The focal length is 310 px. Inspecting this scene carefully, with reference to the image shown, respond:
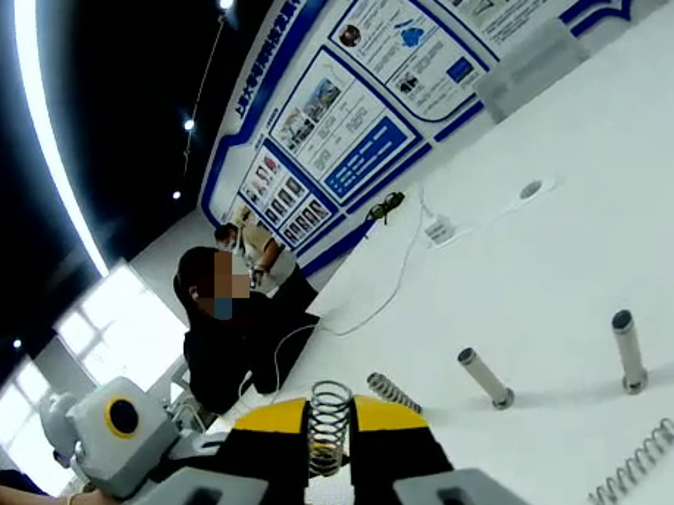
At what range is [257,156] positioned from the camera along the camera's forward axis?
3259mm

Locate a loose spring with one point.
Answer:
(635, 466)

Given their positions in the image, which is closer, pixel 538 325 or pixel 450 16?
pixel 538 325

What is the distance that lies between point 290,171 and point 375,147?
1.066 metres

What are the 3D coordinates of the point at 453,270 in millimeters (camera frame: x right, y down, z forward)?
(156, 25, 394)

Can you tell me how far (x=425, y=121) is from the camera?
2.077m

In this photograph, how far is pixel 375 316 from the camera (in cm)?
48.6

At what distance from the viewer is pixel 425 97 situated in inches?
76.75

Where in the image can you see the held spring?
(328,426)

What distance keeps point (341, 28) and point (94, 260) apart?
12.350 feet

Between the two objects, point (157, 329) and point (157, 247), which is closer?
point (157, 329)

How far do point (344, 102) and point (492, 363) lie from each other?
2469 millimetres

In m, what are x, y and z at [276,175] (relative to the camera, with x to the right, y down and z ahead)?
(-0.661, -0.850, 3.289)

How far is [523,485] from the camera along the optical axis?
0.362 feet

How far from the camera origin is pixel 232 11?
204.4cm

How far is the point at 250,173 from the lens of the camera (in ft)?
11.509

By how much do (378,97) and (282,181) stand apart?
60.85 inches

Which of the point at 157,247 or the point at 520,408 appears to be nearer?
the point at 520,408

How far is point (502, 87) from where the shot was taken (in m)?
0.795
